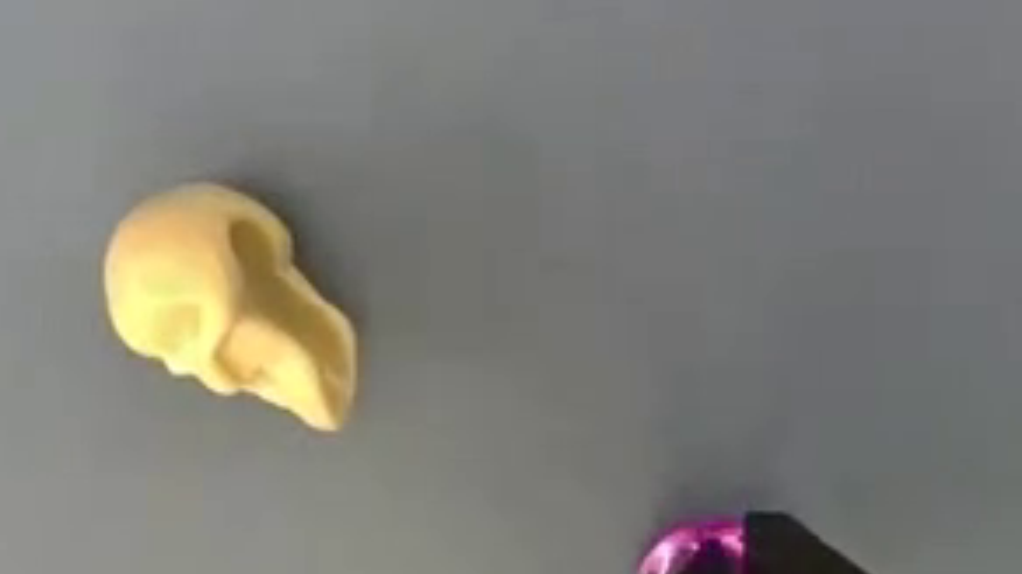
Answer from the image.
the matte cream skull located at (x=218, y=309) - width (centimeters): 2
